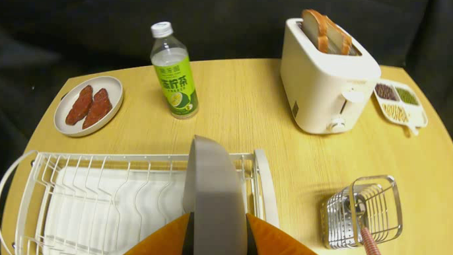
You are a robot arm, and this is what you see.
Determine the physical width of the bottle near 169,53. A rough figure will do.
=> Roughly 5 cm.
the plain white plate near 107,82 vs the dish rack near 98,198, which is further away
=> The plain white plate.
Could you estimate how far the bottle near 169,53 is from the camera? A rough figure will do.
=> Roughly 29 cm.
